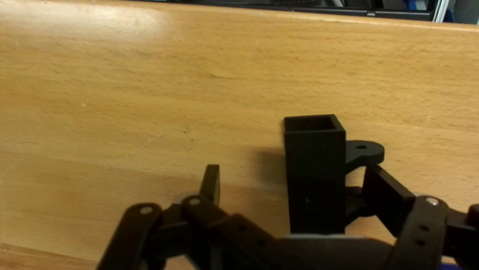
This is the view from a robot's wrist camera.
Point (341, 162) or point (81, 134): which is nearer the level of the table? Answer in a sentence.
Point (81, 134) is lower.
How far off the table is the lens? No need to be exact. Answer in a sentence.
The camera is at 17cm.
